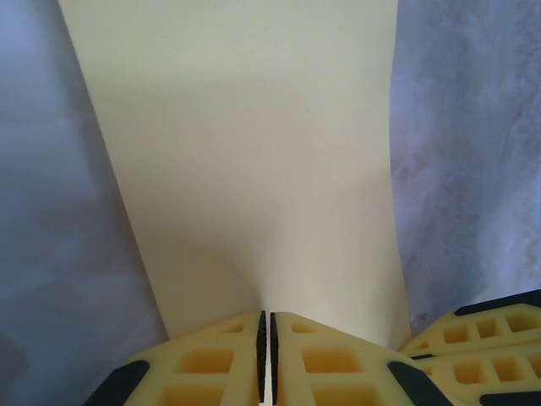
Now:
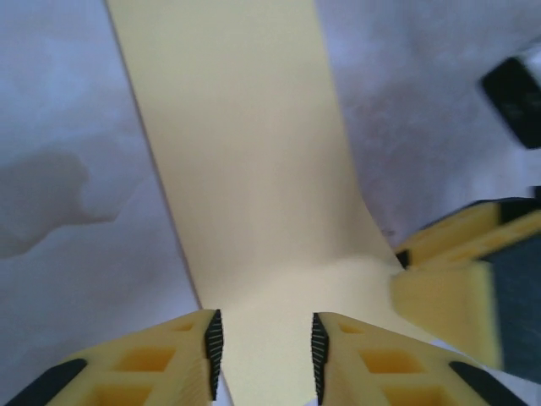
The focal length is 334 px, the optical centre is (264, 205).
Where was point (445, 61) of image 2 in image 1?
[487, 97]
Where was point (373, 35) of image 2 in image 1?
[422, 72]
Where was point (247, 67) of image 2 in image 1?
[274, 136]
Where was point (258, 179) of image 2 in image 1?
[282, 296]
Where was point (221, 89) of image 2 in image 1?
[237, 175]
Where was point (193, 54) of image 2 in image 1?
[197, 126]
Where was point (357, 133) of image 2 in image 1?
[397, 204]
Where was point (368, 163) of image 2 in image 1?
[406, 240]
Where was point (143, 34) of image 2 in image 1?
[117, 101]
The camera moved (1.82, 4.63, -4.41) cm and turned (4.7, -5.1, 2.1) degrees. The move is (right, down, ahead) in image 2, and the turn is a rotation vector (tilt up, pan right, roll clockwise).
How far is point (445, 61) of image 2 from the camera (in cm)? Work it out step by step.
Match in image 1: (487, 97)
Lens distortion: small
With the camera's turn undone = (487, 97) rotated by (-4.7, 5.1, -2.1) degrees = (523, 112)
Disparity in x = 523 - 445 = 78 px
Pixels from centre = 523 - 264 = 259 px
Depth = (focal length * move right - pixels from centre * move ahead) / disparity = (334 * 1.82 - 259 * (-4.41)) / 78 = (607.88 - (-1142.19)) / 78 = 1750.07 / 78 = 22.4 cm
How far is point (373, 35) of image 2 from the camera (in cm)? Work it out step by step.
Match in image 1: (422, 72)
Lens distortion: small
With the camera's turn undone = (422, 72) rotated by (-4.7, 5.1, -2.1) degrees = (450, 91)
Disparity in x = 450 - 373 = 77 px
Pixels from centre = 450 - 264 = 186 px
Depth = (focal length * move right - pixels from centre * move ahead) / disparity = (334 * 1.82 - 186 * (-4.41)) / 77 = (607.88 - (-820.26)) / 77 = 1428.14 / 77 = 18.5 cm
